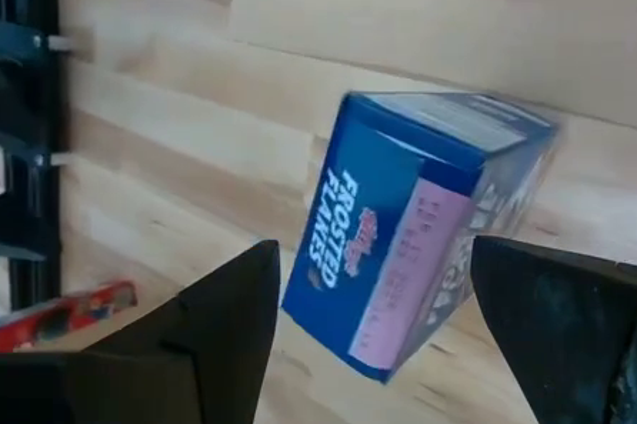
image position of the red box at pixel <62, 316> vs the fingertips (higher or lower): lower
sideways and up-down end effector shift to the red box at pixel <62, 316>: 9.0 inches to the left and 6.9 inches down
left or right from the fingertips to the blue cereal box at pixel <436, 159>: right
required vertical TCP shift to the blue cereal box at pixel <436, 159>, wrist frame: 0.8 inches up
